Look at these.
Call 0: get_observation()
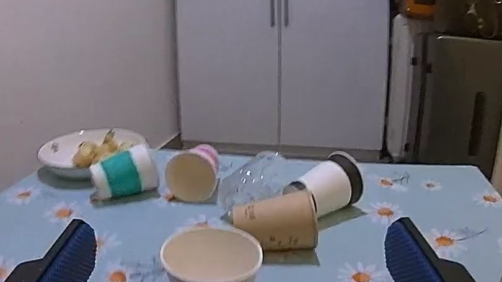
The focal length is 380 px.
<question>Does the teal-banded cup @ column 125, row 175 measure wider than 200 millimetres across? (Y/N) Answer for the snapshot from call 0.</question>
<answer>N.</answer>
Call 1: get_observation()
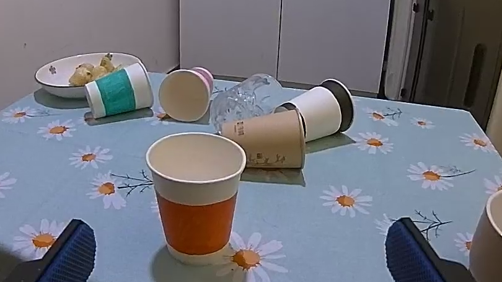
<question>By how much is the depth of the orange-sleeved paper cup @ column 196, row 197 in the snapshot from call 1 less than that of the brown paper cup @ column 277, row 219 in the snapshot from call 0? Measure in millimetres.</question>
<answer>134</answer>
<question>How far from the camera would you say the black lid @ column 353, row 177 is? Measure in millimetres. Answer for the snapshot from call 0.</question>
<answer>481</answer>
